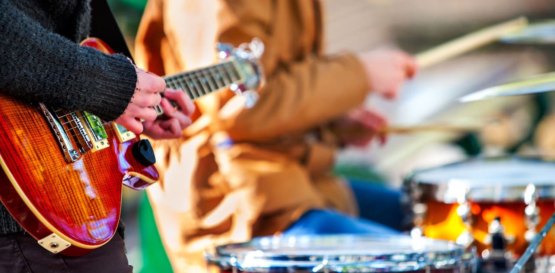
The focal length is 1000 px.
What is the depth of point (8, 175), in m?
1.231
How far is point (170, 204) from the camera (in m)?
2.069
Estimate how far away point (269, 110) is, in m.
2.012
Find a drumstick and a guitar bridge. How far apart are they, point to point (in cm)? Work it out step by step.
Drumstick: at (409, 129), depth ≈ 239.7 cm
Guitar bridge: at (60, 135), depth ≈ 130.7 cm
Offset in the image plane ≈ 59.7 cm
Depth offset = 239.7 - 130.7 = 109.0 cm
Straight-line distance = sqrt(offset in the image plane^2 + depth offset^2) = sqrt(59.7^2 + 109.0^2) = 124.3 cm
